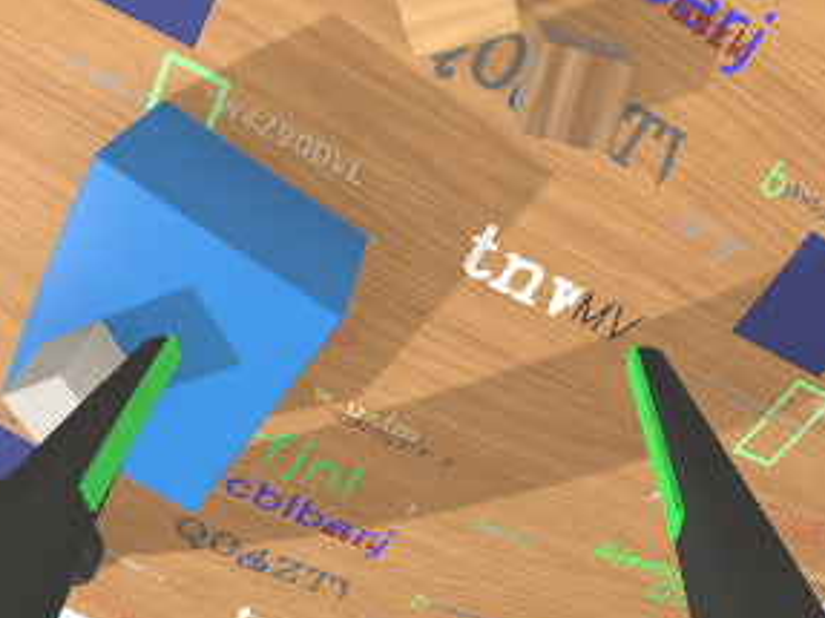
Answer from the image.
- Tell me if the tool tip is pointed at the block near 573,87 with no more than 0.8 inches of miss. (yes/no)
- No
- What is the remaining forward travel for the fingers to reach the block near 573,87? Reply in plain English.
- Close to 5.7 inches.
- Is the block near 61,377 leftward or rightward of the gripper? Reply in plain English.
- Left, no doubt.
